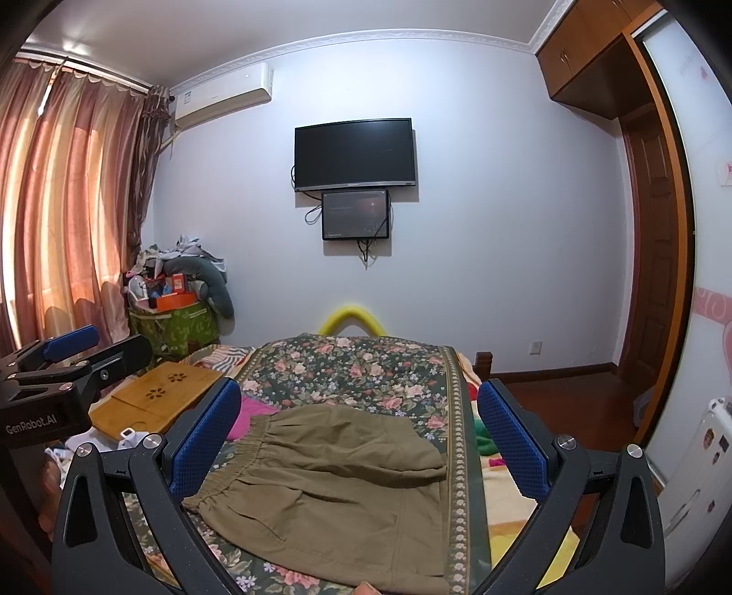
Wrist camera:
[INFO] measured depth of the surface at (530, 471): 6.7 centimetres
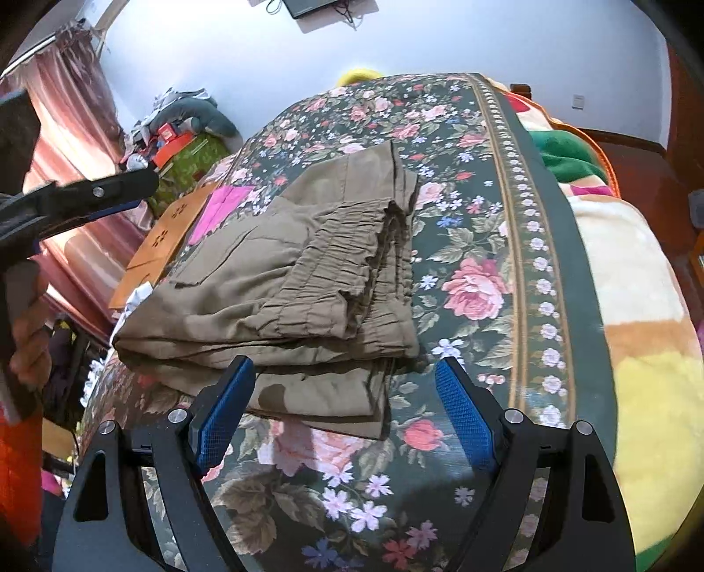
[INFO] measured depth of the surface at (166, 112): 114.0 centimetres
